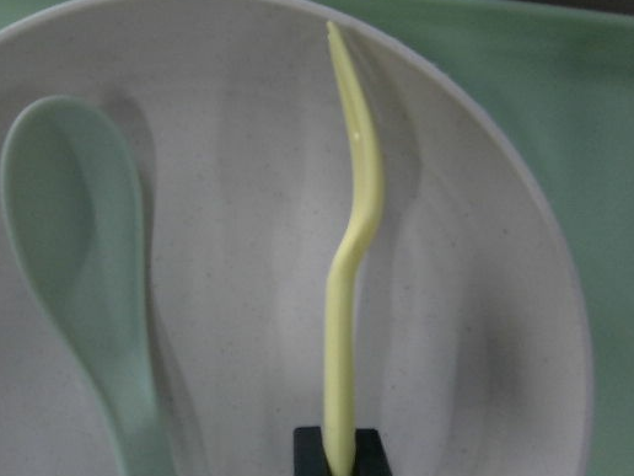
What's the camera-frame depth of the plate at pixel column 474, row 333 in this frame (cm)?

16.9 centimetres.

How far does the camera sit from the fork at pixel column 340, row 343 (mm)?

152 millimetres.

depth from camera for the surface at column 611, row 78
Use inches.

7.0 inches.

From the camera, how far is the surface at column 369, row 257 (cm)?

17.1 centimetres.

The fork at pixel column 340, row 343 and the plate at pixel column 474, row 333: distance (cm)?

4.3 centimetres.

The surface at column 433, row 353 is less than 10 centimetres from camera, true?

No.

